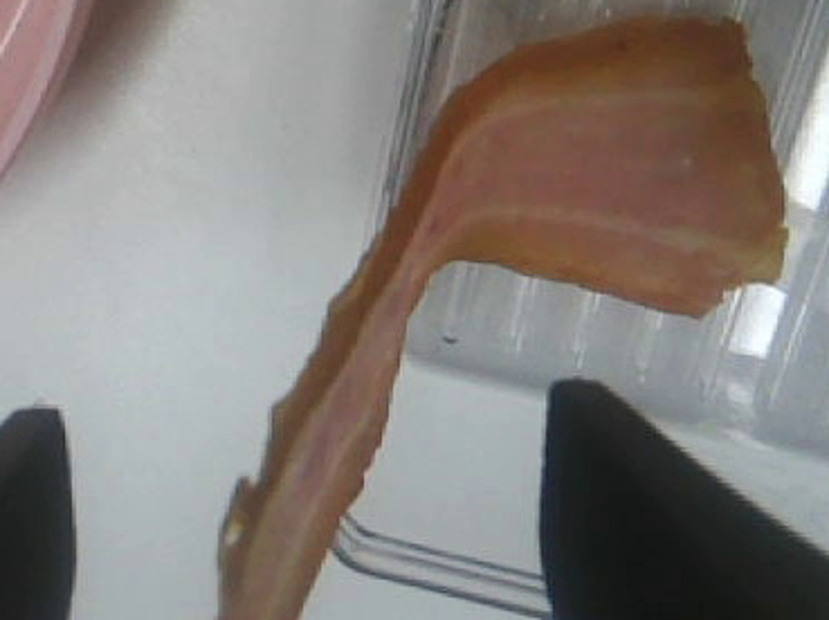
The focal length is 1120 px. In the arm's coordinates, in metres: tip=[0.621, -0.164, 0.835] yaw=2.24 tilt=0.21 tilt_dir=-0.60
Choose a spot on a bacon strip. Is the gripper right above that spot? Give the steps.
Bacon strip: at (603, 162)
Spot straight below the gripper: (287, 476)
Error right in the image: about 0.037 m
Error up in the image: about 0.010 m
Image right, in the arm's axes = (cos(yaw), sin(yaw)) = (cos(2.24), sin(2.24)) = (-0.620, 0.784)
Image up, in the arm's axes = (-sin(yaw), cos(yaw)) = (-0.784, -0.620)
Move = error right * image right + error up * image up = 0.037 * (-0.620, 0.784) + 0.010 * (-0.784, -0.620) = (-0.031, 0.023) m
Target = tip + move = (0.621, -0.164) + (-0.031, 0.023) = (0.590, -0.141) m
Distance to move = sqrt((-0.031)^2 + 0.023^2) = 0.039 m
Lined up (within 0.02 m)? 0.039 >= 0.02, so no
